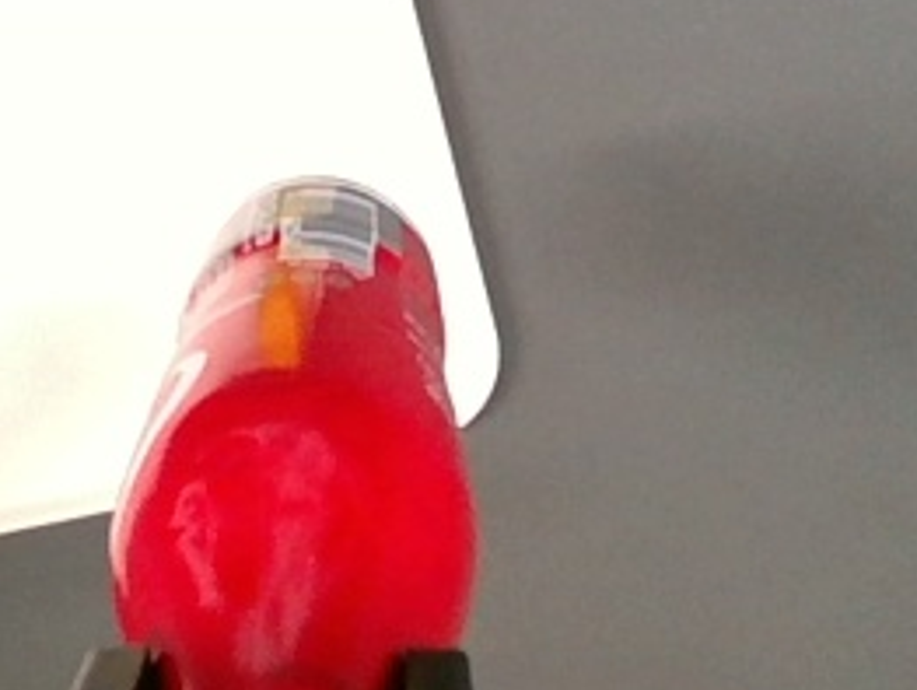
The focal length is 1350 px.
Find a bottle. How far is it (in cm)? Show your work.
Position in the image: (288, 509)
Endpoints: (124, 640), (460, 640)
Span in pixels = 460 - 124 = 336 px
Physical span ≈ 4.1 cm
Depth = focal length · physical span / span in pixels = 1350 · 4.1 / 336 = 16.5 cm
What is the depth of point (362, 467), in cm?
17.1
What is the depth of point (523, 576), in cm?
48.3
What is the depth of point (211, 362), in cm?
19.5
